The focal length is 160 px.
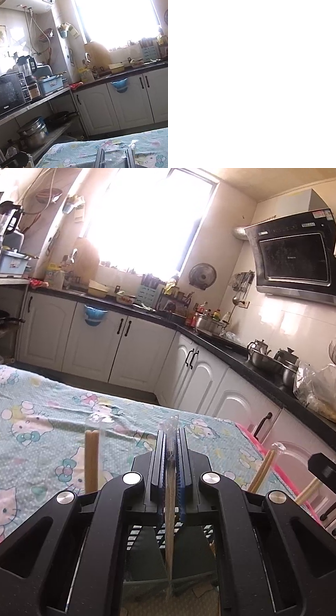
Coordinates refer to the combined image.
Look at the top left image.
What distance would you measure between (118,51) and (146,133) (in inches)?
70.67

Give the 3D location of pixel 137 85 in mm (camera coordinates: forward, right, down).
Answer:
(1596, 557, 4)

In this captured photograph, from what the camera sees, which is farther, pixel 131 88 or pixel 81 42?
pixel 81 42

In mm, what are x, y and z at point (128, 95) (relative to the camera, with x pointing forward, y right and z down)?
(1648, 476, 125)

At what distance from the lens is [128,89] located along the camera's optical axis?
163.5 centimetres

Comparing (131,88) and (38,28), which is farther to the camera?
(38,28)

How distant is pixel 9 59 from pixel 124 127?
1541 mm

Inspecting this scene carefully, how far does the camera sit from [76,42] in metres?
2.364

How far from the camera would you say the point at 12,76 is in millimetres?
1168

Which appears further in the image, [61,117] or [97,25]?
[97,25]

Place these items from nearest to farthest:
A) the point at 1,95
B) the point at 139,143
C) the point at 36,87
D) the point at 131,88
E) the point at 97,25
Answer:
the point at 139,143, the point at 1,95, the point at 36,87, the point at 131,88, the point at 97,25

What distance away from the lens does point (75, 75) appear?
228.4 centimetres

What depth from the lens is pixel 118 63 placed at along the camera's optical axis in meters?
2.103

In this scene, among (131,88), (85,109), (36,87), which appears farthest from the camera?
(85,109)

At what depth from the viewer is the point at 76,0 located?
95.07 inches

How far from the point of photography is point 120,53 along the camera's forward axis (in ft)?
7.113

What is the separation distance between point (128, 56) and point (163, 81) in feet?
2.469

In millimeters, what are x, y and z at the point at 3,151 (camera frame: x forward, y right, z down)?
(1123, -719, 517)

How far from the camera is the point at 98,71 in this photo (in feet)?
7.267

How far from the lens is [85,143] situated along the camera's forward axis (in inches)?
24.62

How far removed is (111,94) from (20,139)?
105.1 centimetres

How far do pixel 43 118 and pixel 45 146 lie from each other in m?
0.663

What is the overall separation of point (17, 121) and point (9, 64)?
0.613m
